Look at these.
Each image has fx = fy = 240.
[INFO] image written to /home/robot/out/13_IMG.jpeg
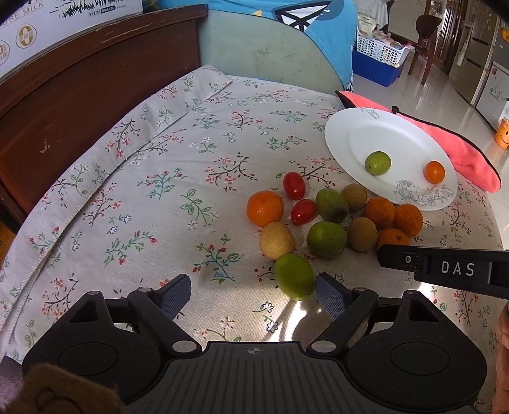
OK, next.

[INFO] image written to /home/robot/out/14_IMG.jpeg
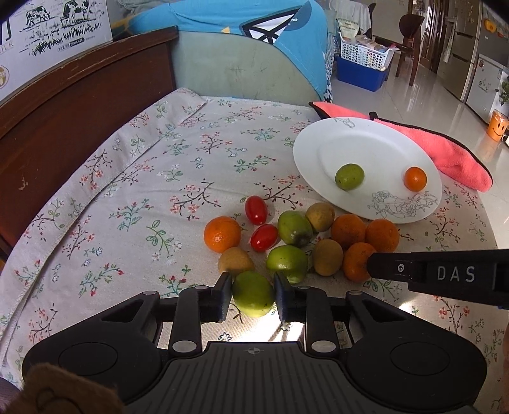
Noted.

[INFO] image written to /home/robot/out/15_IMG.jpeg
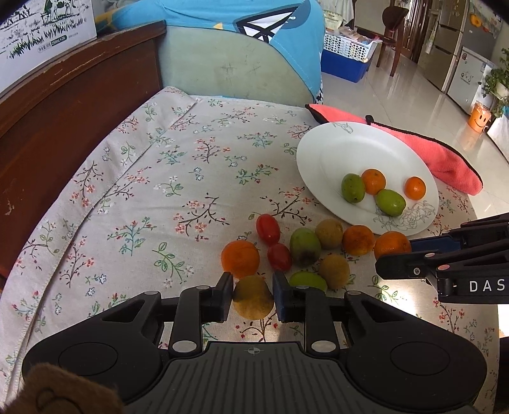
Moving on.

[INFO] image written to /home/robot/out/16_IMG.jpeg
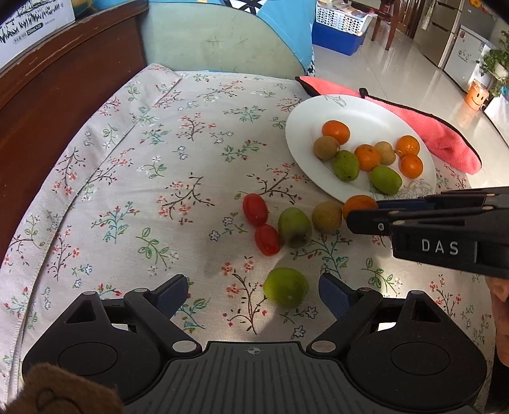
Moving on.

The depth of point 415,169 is 22.5 centimetres.
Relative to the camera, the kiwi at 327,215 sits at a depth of 19.4 centimetres.
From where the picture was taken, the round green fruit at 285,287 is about 16.2 centimetres away.
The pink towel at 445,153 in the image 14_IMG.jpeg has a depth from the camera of 27.1 centimetres.
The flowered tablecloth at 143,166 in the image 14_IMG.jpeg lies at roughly 29.6 centimetres from the camera.
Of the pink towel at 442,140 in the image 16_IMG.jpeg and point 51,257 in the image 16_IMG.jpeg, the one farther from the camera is the pink towel at 442,140 in the image 16_IMG.jpeg.
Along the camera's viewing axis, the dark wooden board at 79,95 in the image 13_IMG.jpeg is 19.3 centimetres out.
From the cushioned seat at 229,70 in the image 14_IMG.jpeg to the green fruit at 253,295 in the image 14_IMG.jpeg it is 43.6 centimetres.
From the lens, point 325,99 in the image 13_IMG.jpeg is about 38.7 centimetres away.
